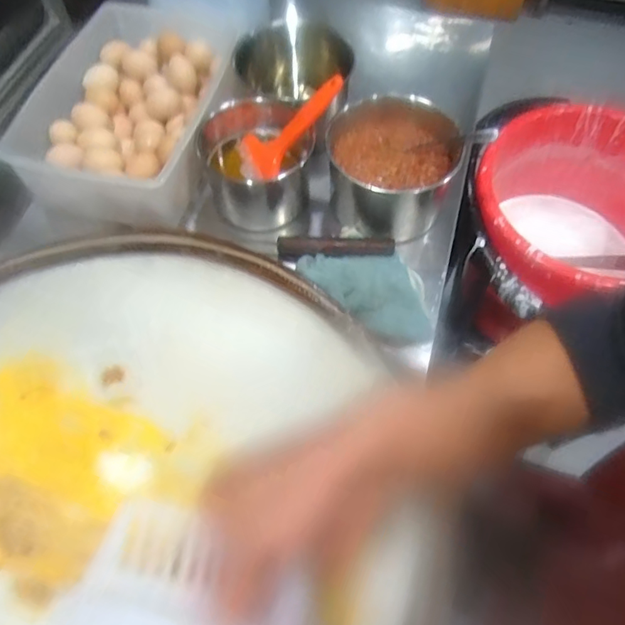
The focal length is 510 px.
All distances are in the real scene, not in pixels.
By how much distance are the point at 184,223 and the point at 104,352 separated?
0.215 meters

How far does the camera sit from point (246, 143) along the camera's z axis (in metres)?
0.706

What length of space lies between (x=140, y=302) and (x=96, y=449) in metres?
0.168

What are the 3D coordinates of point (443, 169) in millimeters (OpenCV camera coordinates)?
(169, -185, 654)

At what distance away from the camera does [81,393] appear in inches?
21.81

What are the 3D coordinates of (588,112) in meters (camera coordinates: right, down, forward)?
(0.470, -0.340, 0.863)

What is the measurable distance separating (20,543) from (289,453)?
26.3 centimetres

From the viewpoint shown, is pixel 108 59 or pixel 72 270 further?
pixel 108 59

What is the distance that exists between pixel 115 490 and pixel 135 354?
0.146 metres

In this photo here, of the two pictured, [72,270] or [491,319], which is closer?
[72,270]

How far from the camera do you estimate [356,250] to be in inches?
25.65

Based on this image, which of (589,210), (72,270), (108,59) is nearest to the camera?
(72,270)

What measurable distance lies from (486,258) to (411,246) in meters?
0.163

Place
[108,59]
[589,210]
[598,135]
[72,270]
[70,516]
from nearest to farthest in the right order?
[70,516], [72,270], [108,59], [598,135], [589,210]

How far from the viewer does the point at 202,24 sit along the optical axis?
32.89 inches

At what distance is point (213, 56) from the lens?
30.41 inches

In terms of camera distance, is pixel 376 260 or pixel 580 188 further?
pixel 580 188

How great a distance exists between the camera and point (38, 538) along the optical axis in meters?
0.477

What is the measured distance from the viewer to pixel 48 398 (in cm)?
55.2

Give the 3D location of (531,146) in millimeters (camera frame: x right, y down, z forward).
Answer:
(394, -298, 911)

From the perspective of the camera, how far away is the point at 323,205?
2.383 ft

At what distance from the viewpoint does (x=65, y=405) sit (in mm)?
548

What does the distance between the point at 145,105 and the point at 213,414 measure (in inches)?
20.11
